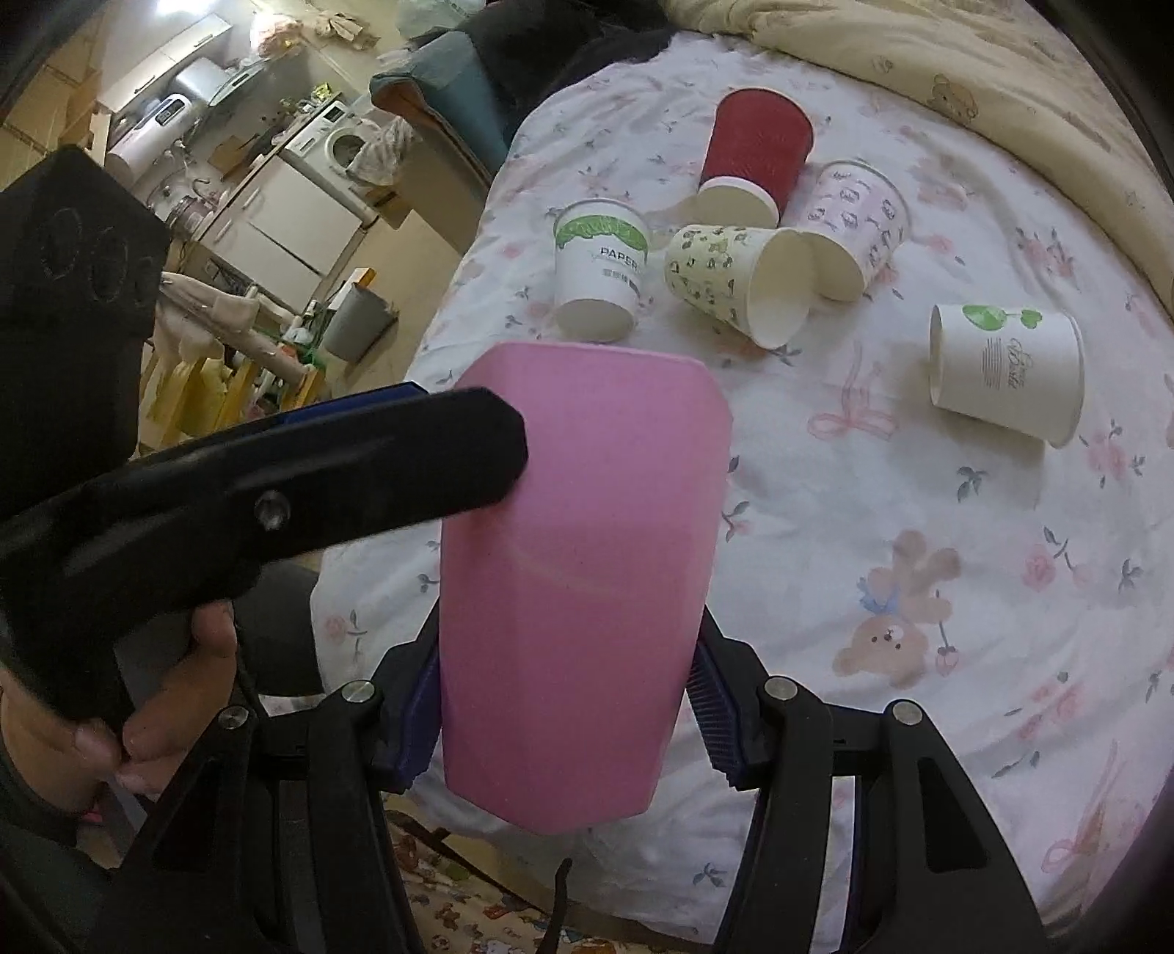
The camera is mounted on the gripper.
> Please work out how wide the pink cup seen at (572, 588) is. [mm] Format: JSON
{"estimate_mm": 53}
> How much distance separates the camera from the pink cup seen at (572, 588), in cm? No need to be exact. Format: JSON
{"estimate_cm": 8}
